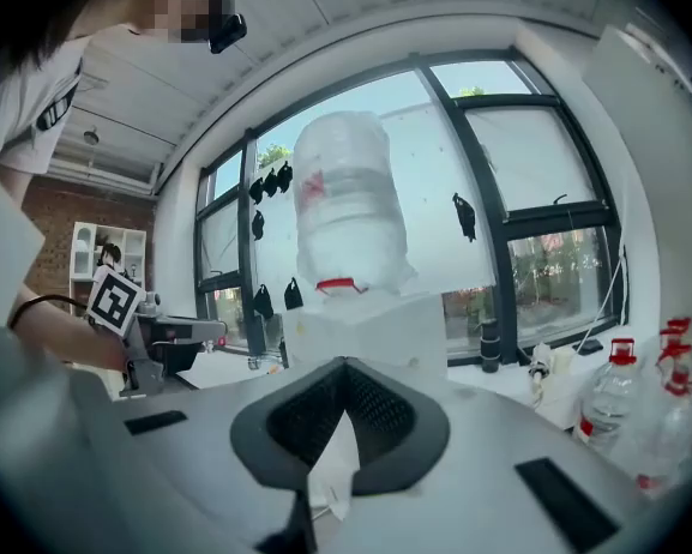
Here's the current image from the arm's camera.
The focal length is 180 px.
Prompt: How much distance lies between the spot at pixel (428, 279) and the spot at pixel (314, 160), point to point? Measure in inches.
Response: approx 32.1 inches

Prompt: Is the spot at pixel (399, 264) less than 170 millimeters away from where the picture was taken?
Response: no

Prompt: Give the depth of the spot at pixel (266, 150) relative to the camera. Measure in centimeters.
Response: About 144.6 centimeters.

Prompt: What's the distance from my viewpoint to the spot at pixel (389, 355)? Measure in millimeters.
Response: It's roughly 261 millimeters from the lens.

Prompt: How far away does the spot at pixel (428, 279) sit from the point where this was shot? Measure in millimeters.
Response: I'd say 924 millimeters.

